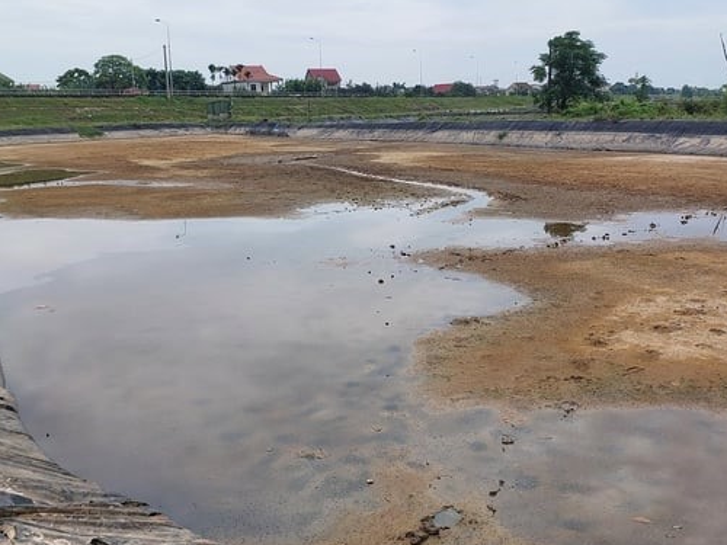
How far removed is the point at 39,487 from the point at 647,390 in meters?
6.80

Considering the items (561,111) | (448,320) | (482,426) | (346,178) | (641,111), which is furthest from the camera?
(561,111)

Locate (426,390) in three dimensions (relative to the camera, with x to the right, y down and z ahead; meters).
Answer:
(0.82, 1.52, 8.96)

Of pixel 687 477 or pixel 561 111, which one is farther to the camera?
pixel 561 111

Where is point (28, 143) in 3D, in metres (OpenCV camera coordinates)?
(-27.35, -10.58, 58.80)

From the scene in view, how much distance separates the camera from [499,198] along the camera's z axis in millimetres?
25276

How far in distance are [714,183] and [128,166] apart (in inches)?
1148

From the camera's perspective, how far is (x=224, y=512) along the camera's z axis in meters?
6.61

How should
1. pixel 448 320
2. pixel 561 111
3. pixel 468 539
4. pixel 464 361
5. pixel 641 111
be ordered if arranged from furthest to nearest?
1. pixel 561 111
2. pixel 641 111
3. pixel 448 320
4. pixel 464 361
5. pixel 468 539

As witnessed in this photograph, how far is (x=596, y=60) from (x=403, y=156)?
28928mm

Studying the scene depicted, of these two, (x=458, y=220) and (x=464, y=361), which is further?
(x=458, y=220)

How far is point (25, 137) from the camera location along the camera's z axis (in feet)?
196

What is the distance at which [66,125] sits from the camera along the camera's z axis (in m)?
63.6

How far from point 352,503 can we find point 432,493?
771 mm

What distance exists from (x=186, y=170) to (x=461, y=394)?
99.6 feet

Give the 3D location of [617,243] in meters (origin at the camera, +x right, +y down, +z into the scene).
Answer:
(6.22, -0.71, 16.83)

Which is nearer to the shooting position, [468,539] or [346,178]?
[468,539]

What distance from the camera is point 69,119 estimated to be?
220 feet

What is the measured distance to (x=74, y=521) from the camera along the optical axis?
541cm

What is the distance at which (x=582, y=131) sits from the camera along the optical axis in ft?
153

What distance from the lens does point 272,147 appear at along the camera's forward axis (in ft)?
174

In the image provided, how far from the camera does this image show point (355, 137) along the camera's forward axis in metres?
62.0

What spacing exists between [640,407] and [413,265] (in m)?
7.70
